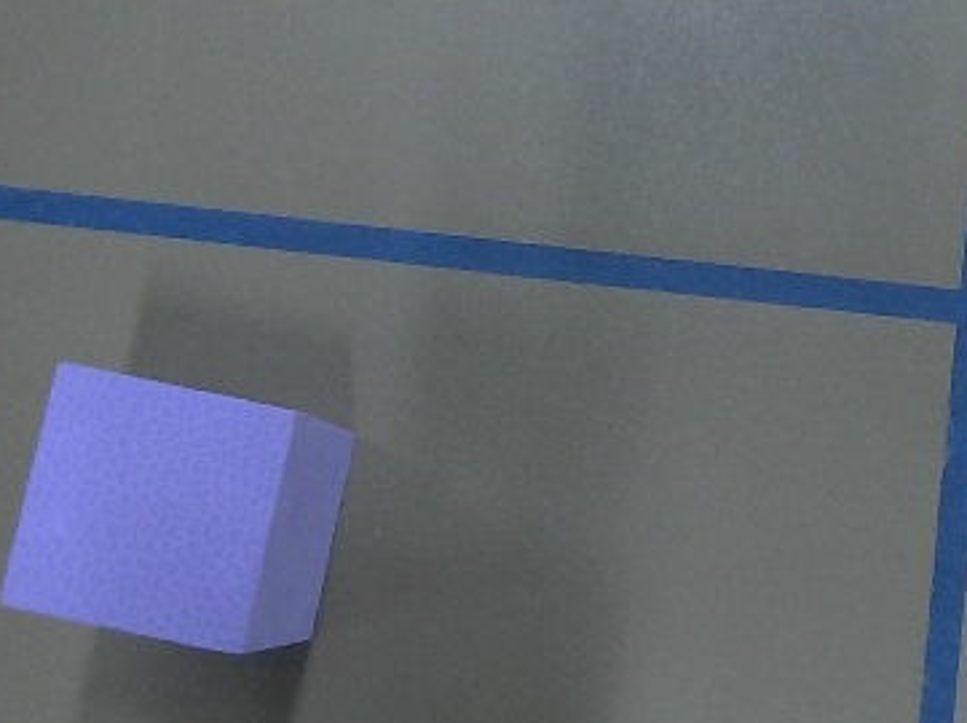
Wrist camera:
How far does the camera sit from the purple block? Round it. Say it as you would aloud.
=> Thirty centimetres
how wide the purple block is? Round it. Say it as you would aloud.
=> Eight centimetres
